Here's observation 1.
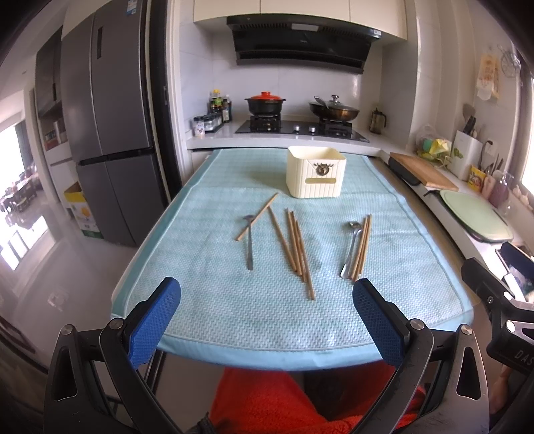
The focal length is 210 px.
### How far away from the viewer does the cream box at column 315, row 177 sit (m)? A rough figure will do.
0.58 meters

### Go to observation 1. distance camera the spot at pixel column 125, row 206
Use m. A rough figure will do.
1.21 meters

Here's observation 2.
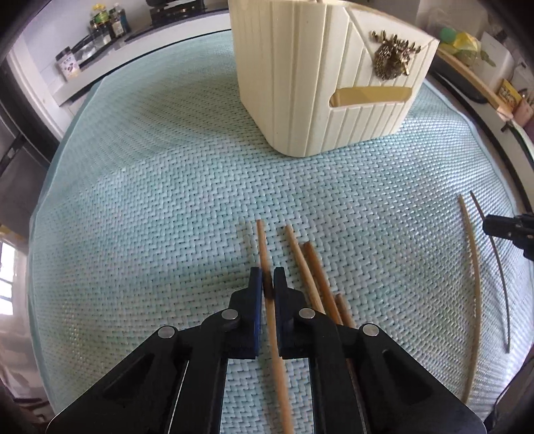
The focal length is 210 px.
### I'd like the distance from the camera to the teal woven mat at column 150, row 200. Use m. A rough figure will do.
0.16 meters

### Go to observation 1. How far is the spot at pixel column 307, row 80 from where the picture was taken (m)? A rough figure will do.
1.23 meters

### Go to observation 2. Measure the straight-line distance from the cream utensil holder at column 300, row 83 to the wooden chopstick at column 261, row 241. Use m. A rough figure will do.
0.11 meters

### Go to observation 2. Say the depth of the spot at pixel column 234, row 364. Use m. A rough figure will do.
0.11 meters

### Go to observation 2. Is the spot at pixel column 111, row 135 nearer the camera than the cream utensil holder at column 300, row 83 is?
No

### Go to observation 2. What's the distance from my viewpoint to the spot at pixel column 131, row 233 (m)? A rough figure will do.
0.15 meters

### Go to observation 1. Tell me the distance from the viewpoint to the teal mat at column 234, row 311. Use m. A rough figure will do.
0.33 meters

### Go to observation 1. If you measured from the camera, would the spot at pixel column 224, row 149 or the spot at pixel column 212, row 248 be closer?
The spot at pixel column 212, row 248

